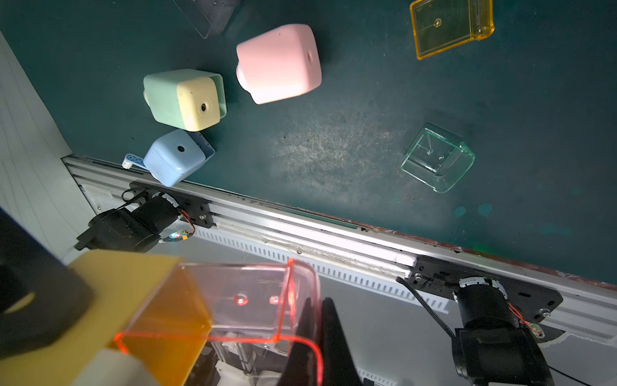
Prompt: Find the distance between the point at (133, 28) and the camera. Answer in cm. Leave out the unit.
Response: 31

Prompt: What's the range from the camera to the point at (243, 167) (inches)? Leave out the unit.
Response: 15

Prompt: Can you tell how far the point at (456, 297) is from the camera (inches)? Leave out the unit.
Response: 13

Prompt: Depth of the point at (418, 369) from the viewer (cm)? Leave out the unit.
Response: 49

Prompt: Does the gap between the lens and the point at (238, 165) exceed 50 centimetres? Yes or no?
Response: No.

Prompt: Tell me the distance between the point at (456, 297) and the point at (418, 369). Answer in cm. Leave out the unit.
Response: 28

